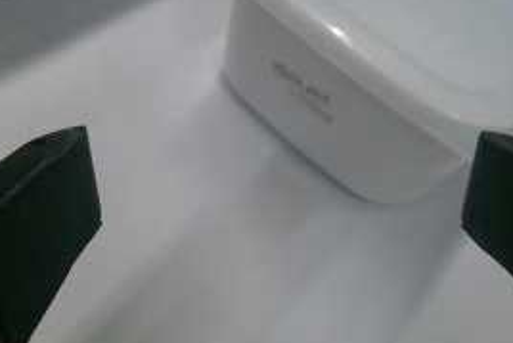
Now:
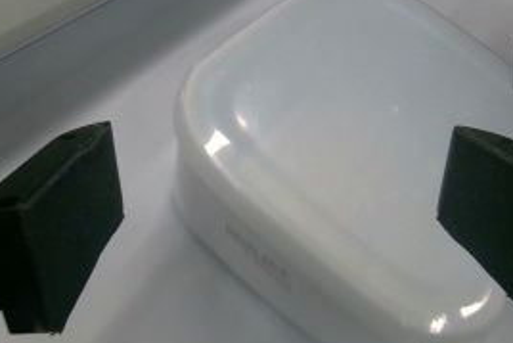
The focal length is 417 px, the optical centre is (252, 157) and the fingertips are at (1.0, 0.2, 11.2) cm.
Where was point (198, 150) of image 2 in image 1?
out of view
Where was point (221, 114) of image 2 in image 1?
out of view
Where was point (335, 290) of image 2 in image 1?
[376, 87]
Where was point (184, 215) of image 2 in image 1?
[231, 77]
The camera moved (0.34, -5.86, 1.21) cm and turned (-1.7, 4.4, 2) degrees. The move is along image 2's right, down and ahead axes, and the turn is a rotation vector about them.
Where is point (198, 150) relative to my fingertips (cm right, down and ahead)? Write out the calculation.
Same point in image 1: out of view, so can't triangulate
Depth by eye ≈ 11.3 cm
Right of the camera = (x − centre x) × depth / focal length = (198 − 252) × 11.3 / 417 = -1.5 cm
Down from the camera = (y − centre y) × depth / focal length = (150 − 157) × 11.3 / 417 = -0.2 cm
Offset = (right, down, depth) − fingertips = (-1.5, -0.2, 11.3) − (1.0, 0.2, 11.2) = (-2.5, -0.4, 0.1) cm
Would the fingertips close on that exact spot? maybe
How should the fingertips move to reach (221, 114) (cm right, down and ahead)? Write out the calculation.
Same point in image 1: out of view, so can't triangulate
Depth by eye ≈ 11.9 cm
Right of the camera = (x − centre x) × depth / focal length = (221 − 252) × 11.9 / 417 = -0.9 cm
Down from the camera = (y − centre y) × depth / focal length = (114 − 157) × 11.9 / 417 = -1.2 cm
Offset = (right, down, depth) − fingertips = (-0.9, -1.2, 11.9) − (1.0, 0.2, 11.2) = (-1.9, -1.4, 0.7) cm
Would the fingertips close on that exact spot? maybe
